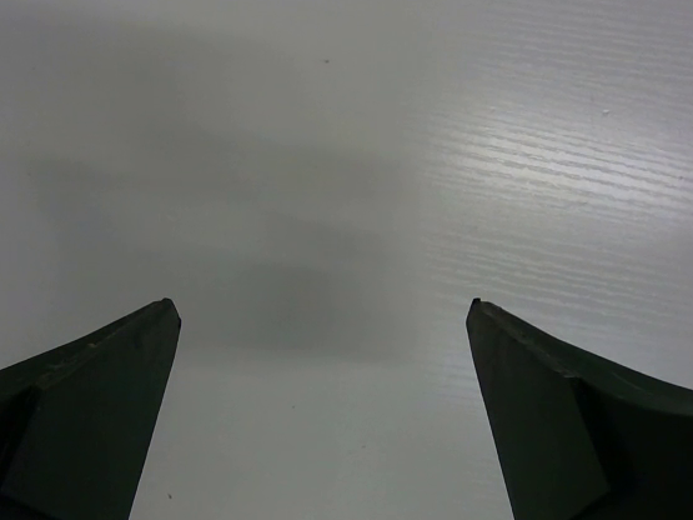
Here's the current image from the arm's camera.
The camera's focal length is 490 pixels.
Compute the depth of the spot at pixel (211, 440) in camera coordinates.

around 24.6 cm

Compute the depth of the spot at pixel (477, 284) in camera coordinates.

around 22.2 cm

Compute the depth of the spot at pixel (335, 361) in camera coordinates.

around 23.3 cm

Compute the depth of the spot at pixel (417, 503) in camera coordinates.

around 25.2 cm

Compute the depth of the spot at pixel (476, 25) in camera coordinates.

around 19.5 cm

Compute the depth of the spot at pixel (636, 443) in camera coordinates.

around 6.6 cm

